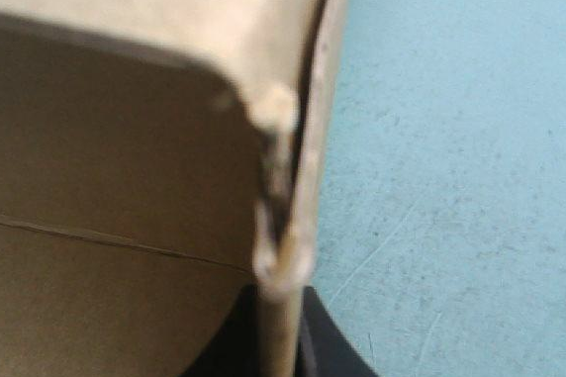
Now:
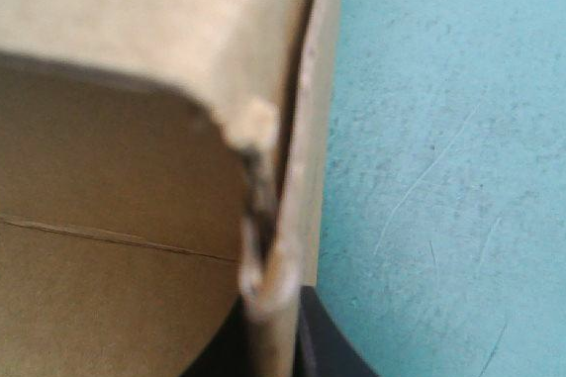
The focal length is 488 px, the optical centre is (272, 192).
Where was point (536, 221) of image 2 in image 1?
[477, 319]
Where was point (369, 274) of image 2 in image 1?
hidden
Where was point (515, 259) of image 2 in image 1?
[455, 360]
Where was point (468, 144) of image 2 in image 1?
[411, 234]
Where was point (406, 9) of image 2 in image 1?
[357, 98]
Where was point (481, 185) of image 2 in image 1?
[422, 277]
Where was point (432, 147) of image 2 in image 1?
[376, 234]
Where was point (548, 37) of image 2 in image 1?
[490, 138]
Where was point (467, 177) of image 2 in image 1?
[409, 268]
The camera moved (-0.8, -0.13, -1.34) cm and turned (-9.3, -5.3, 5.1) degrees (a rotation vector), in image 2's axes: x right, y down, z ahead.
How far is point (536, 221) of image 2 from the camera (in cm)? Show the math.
In image 1: (477, 319)
Lens distortion: small
Without the rotation = (477, 319) rotated by (9.3, 5.3, -5.1) degrees = (534, 220)
Disparity in x = 534 − 536 = -2 px, too small to triangulate
Estimated depth ≈ 24.5 cm
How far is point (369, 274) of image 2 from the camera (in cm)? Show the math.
In image 1: hidden, so can't triangulate
Estimated depth ≈ 25.1 cm
